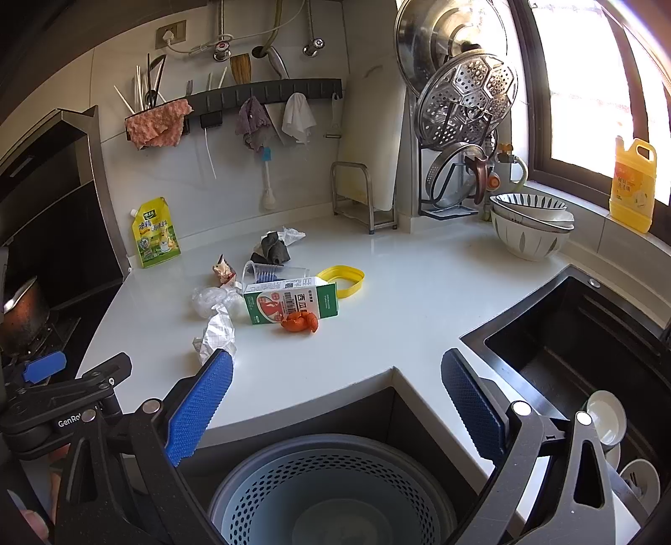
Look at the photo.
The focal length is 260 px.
**Estimate the distance between the camera and the surface at 213,152. Roughly is fine.**
56 cm

**Estimate the distance between the camera and the surface at 303,380. Roughly is fine.**
26 cm

**Estimate the distance between the camera and the surface at 405,486. Roughly is fine.**
24 cm

